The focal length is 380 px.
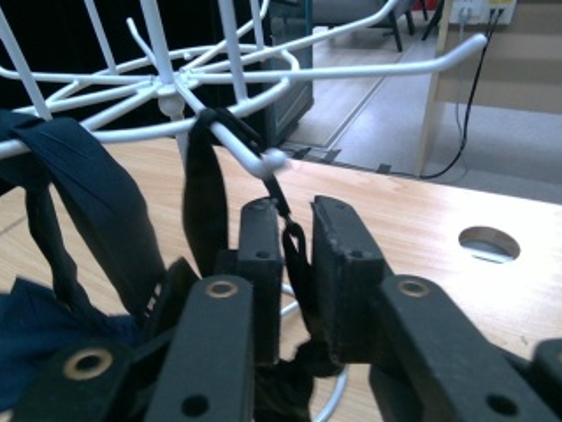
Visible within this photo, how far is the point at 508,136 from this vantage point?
5.880ft

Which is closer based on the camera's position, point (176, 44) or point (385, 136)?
point (176, 44)

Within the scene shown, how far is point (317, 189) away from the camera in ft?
1.430

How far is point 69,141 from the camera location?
9.5cm

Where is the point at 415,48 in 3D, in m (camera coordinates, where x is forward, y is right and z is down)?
(2.954, 1.025, -1.243)

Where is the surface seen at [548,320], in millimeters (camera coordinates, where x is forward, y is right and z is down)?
(284, 194, 80)

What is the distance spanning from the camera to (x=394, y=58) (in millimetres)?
2804

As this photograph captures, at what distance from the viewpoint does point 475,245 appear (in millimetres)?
350

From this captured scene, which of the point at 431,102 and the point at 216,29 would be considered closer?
the point at 216,29

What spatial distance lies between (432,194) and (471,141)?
1567mm

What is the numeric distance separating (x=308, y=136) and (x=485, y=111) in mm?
934

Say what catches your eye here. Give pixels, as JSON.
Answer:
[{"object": "thin black strap", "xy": [292, 240]}]

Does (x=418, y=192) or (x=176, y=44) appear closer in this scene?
(x=418, y=192)

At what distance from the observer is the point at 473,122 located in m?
1.932

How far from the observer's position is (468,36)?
3.996 ft

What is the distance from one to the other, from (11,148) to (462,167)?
174.0 centimetres

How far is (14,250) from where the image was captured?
384mm

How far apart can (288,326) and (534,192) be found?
4.934 feet
